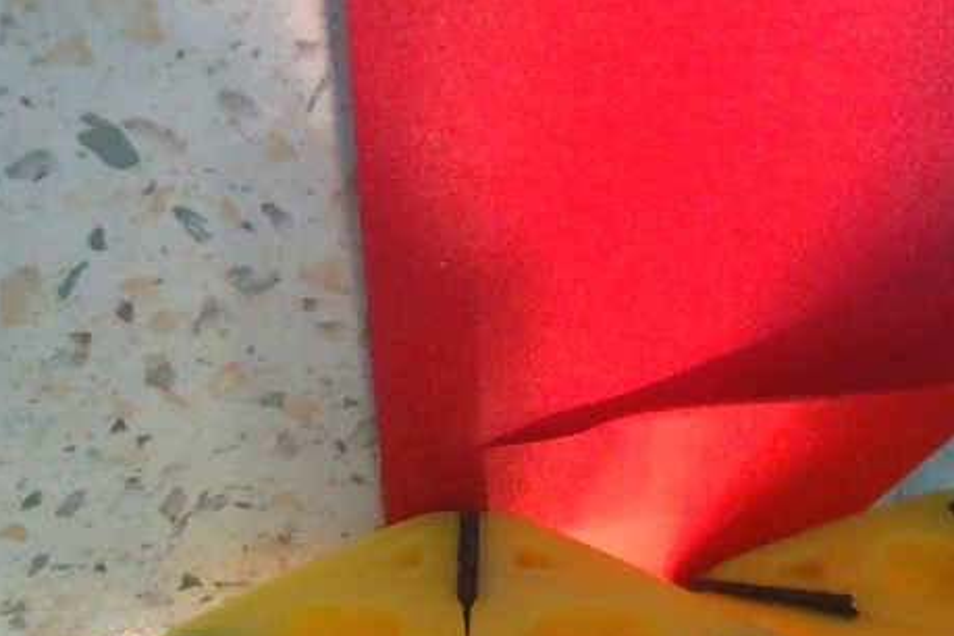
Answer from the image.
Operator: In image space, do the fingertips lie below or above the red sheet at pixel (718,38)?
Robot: below
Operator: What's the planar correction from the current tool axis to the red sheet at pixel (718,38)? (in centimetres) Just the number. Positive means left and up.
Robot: [-2.5, 5.6]
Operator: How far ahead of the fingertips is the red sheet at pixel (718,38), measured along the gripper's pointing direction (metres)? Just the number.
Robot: 0.016
